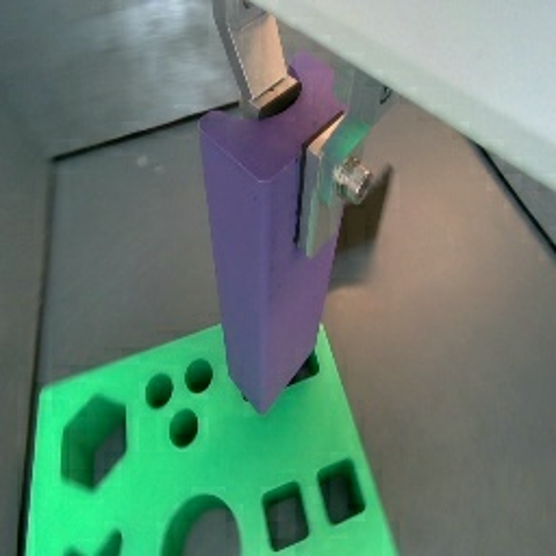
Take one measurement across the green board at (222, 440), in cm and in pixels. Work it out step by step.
Real size ≈ 23.7 cm
Edge pixels: (35, 440), (357, 440)
Size in the image = 357 − 35 = 322 px
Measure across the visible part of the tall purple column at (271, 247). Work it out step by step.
Real size ≈ 14.8 cm
Edge pixels: (271, 118), (271, 405)
Size in the image = 405 − 118 = 287 px
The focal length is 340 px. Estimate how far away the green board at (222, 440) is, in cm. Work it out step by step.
Depth = focal length × real size / size in the image = 340 × 23.7 / 322 = 25.0 cm
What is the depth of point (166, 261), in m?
0.379
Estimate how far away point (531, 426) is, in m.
0.285
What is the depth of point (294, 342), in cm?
20.8
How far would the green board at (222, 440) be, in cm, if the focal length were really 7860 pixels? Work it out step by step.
Depth = focal length × real size / size in the image = 7860 × 23.7 / 322 = 578.5 cm
